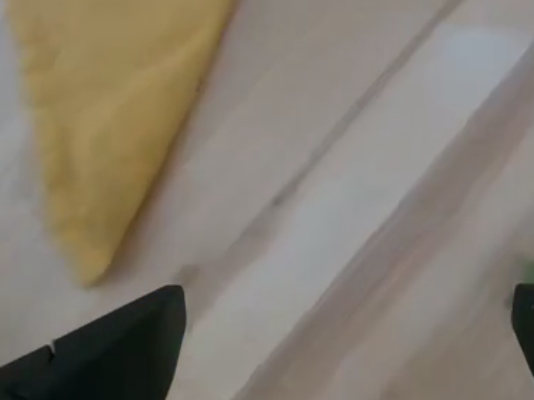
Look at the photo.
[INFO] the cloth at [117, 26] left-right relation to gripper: Left
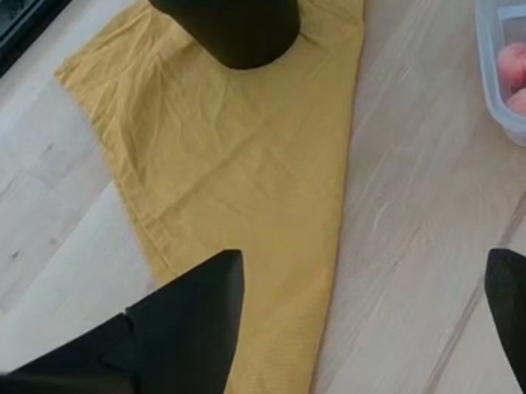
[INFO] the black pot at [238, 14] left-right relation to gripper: Left
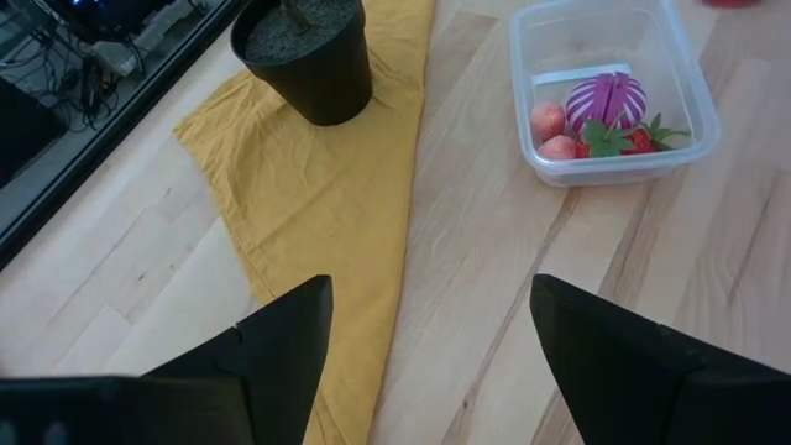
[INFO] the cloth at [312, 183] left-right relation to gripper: Left
